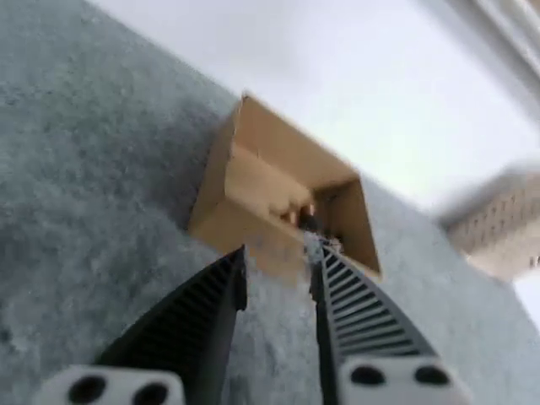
Let me check the distance from the box located at (226, 221) to pixel (132, 58). No need to be exact.
Answer: I'd say 21 centimeters.
Which one is less deep in the scene, the box located at (226, 221) or pixel (502, 127)?
Answer: The box located at (226, 221).
hey which is further back, pixel (193, 214) or pixel (132, 58)
Answer: Pixel (132, 58), by depth.
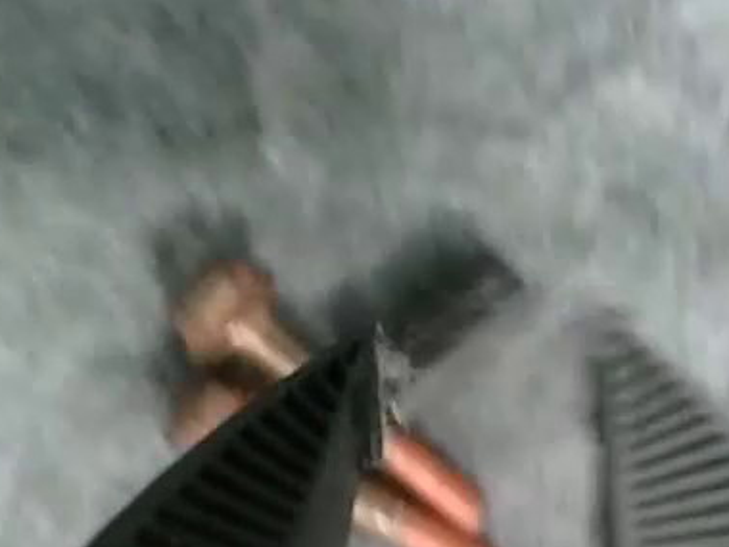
Let me check the distance from the bolts located at (432, 484) to pixel (131, 434). No need to be exact.
Answer: I'd say 6 centimeters.
Which one is less deep in the scene, pixel (131, 434) or pixel (353, 436)?
Answer: Pixel (353, 436).
hey which is further back, pixel (258, 546) or pixel (110, 313)
Answer: Pixel (110, 313), by depth.
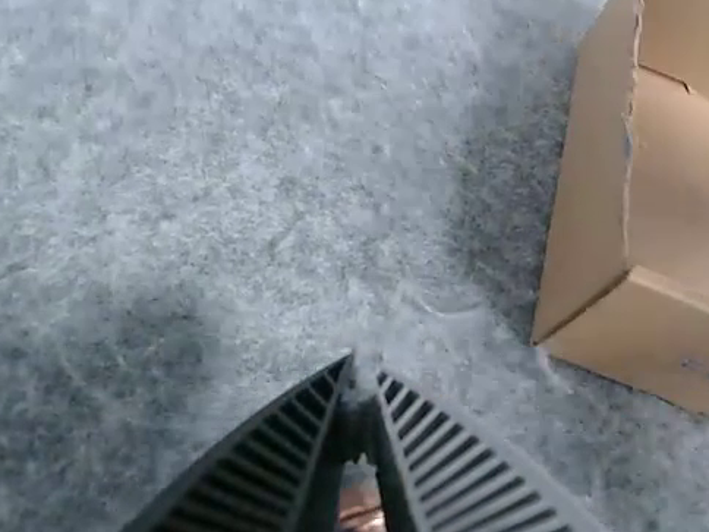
Let me check the distance from pixel (317, 57) to pixel (208, 506). No need to be exact.
Answer: I'd say 18 centimeters.
Which one is less deep in the scene, pixel (208, 506) or the bolt located at (362, 519)?
Answer: Pixel (208, 506).
hey which is further back, pixel (317, 57) or pixel (47, 176)
Answer: Pixel (317, 57), by depth.
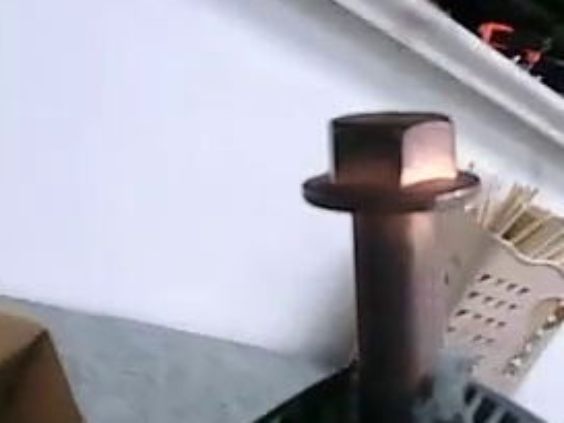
Let me check the distance from the copper bolt located at (389, 353) to pixel (488, 228). No need to be exact.
Answer: I'd say 64 centimeters.
Which one is less deep in the scene, pixel (312, 415) or pixel (259, 291)?
Answer: Pixel (312, 415).
hey which is further back, the copper bolt located at (389, 353) or pixel (484, 281)
Answer: Pixel (484, 281), by depth.
